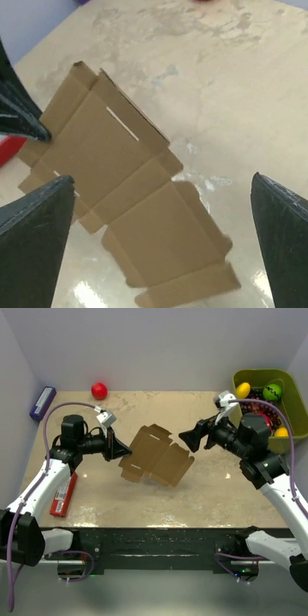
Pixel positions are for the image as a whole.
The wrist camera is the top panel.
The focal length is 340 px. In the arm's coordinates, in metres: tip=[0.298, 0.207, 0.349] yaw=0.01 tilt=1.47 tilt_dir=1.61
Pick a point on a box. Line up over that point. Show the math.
Box: pixel (140, 177)
Going straight down, the gripper lands at: (212, 271)
Gap right in the picture ≈ -0.054 m
Gap up in the picture ≈ 0.076 m
Picture right, in the arm's axes = (cos(yaw), sin(yaw)) = (cos(0.01), sin(0.01)) = (1.000, 0.010)
Picture up, in the arm's axes = (-sin(yaw), cos(yaw)) = (-0.010, 1.000)
Move = gap right × picture right + gap up × picture up = -0.054 × (1.000, 0.010) + 0.076 × (-0.010, 1.000) = (-0.055, 0.075) m
Goal = tip + move = (0.298, 0.207) + (-0.055, 0.075) = (0.243, 0.282) m
Distance to move = √((-0.055)² + 0.075²) = 0.093 m
Lined up before moving (within 0.02 m)? 0.093 ≥ 0.02, so no
